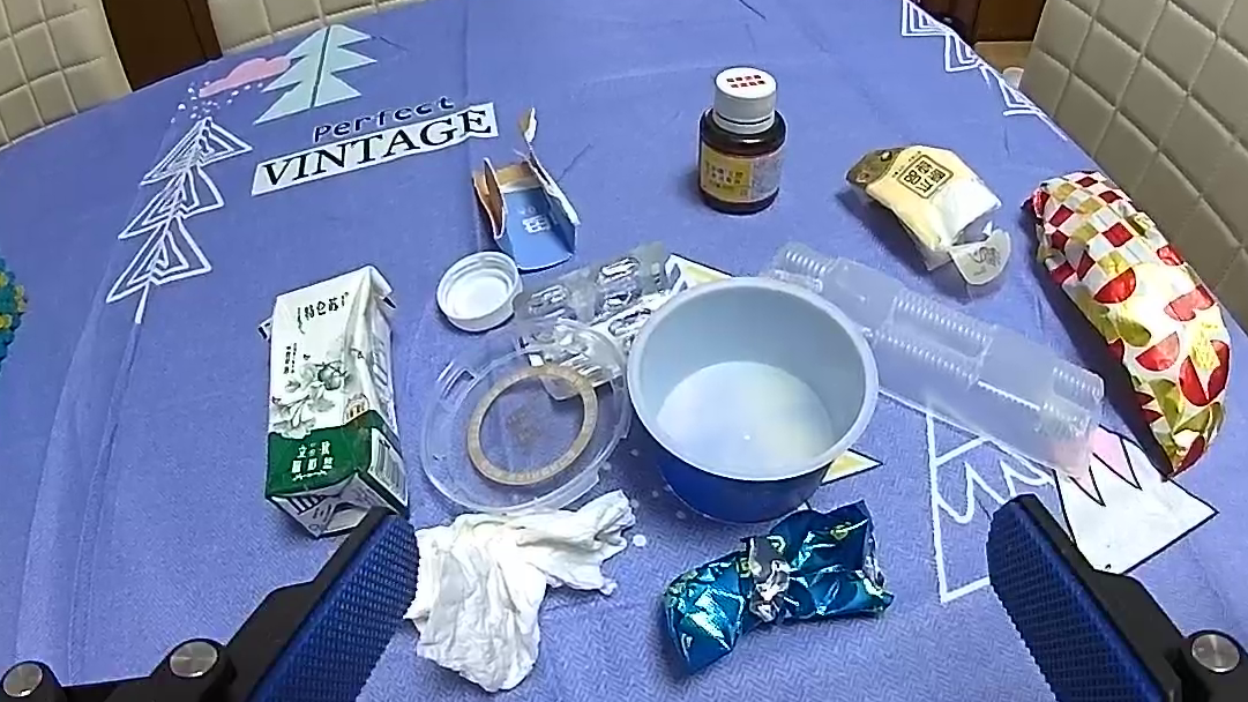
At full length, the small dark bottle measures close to 3.0 in.
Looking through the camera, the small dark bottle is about 13.5 in away.
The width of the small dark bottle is 1.7 in.
